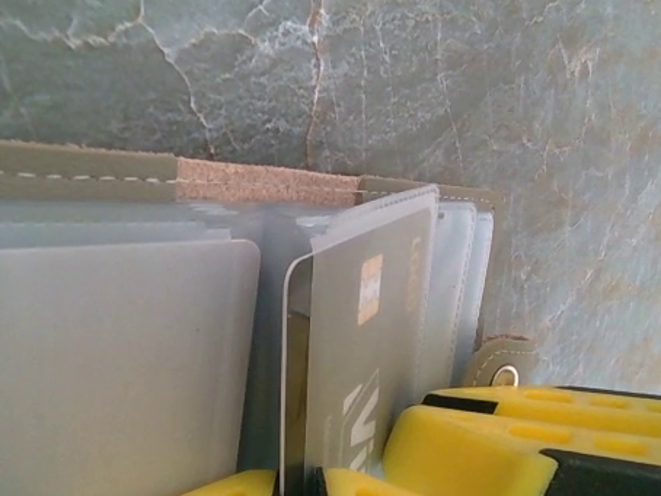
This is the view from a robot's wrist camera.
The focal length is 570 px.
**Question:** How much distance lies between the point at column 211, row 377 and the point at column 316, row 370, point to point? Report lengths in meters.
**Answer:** 0.016

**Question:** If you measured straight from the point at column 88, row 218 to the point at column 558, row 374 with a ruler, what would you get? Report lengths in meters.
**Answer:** 0.221

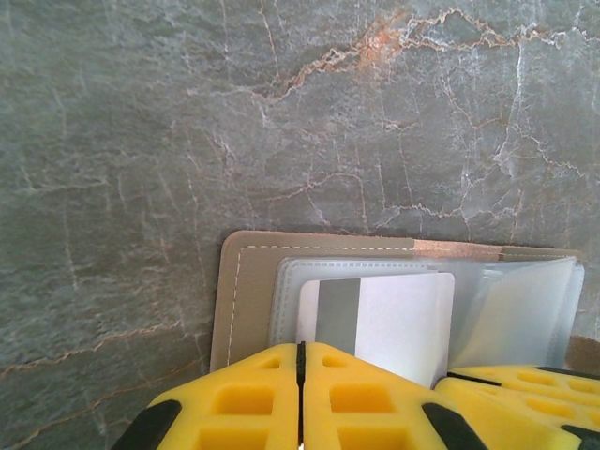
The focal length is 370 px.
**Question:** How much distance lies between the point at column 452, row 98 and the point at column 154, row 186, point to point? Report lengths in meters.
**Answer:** 0.091

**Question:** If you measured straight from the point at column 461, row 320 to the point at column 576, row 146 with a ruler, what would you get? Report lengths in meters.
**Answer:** 0.094

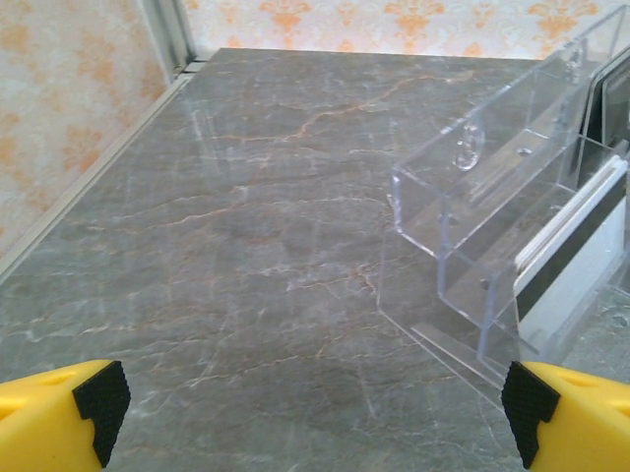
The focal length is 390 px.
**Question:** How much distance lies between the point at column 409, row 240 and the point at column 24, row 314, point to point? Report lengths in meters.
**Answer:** 0.236

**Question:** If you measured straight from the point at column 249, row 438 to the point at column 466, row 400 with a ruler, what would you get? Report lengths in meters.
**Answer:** 0.100

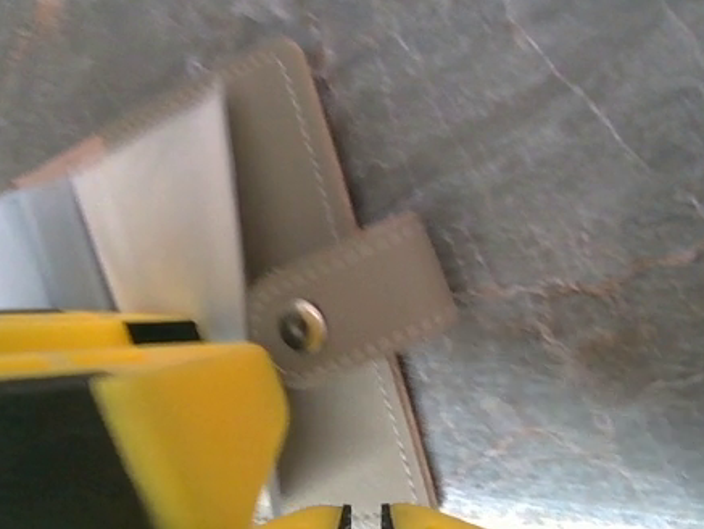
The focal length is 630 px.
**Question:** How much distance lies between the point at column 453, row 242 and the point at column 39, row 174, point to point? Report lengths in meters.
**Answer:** 0.122

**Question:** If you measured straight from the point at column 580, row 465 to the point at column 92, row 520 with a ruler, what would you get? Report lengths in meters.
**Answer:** 0.085

